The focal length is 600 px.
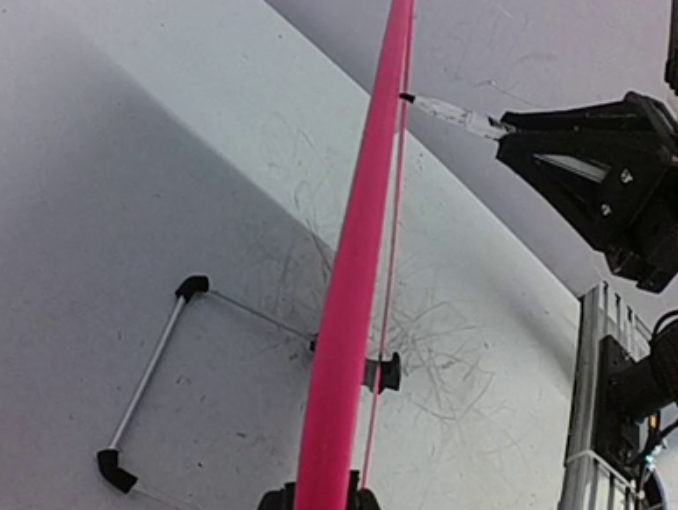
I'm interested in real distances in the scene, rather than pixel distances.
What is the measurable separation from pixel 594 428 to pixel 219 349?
0.401 meters

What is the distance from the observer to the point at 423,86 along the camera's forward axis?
0.727m

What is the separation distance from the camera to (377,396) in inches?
17.28

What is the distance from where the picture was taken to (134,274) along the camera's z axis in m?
0.371

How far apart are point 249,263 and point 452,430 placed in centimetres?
21.0

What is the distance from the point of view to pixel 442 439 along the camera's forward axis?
45.3 cm

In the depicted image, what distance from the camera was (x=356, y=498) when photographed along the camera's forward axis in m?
0.088

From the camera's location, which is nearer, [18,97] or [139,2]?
[18,97]

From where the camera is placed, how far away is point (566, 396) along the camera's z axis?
0.595 metres

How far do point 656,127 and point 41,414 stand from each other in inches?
13.83

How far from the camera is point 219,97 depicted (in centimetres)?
53.5

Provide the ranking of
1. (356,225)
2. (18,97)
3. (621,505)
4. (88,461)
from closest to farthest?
1. (356,225)
2. (88,461)
3. (18,97)
4. (621,505)

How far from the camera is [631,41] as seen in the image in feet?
1.992

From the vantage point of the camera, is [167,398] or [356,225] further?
[167,398]

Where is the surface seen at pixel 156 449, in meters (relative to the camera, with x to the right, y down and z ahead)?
(-0.101, 0.110, 0.313)

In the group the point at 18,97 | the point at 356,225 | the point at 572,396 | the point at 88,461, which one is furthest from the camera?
the point at 572,396

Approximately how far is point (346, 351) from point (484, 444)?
0.445 meters

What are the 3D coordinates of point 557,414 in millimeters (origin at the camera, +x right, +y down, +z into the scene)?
(221, 164, 565)

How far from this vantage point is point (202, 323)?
0.383 m

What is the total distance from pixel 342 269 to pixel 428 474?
0.378 metres

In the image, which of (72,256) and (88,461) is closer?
(88,461)

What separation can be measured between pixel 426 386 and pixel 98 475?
27.6 cm

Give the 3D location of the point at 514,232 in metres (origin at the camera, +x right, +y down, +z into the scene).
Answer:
(0.231, -0.028, 0.766)
